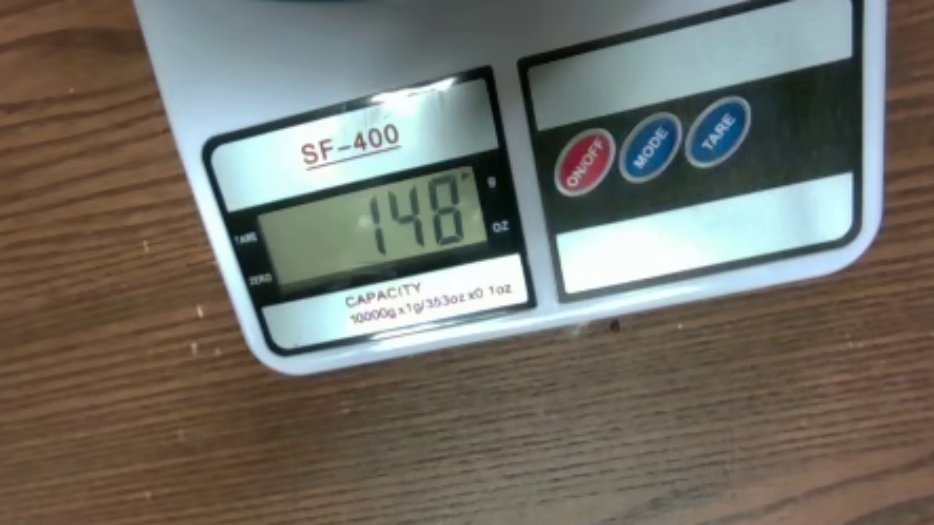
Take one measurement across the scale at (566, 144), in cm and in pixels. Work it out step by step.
Real size ≈ 15.4 cm
Edges: (188, 176), (882, 153)
Size in pixels = √((882 − 188)² + (176 − 153)²) = 694 px
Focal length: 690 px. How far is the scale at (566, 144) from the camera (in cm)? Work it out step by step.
Distance from the camera = focal length × real size / size in pixels = 690 × 15.4 / 694 = 15.3 cm
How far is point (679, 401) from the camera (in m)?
0.185
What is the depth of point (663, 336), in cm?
18.0
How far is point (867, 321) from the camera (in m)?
0.173
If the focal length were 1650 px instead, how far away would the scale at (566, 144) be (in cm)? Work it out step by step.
Distance from the camera = focal length × real size / size in pixels = 1650 × 15.4 / 694 = 36.6 cm
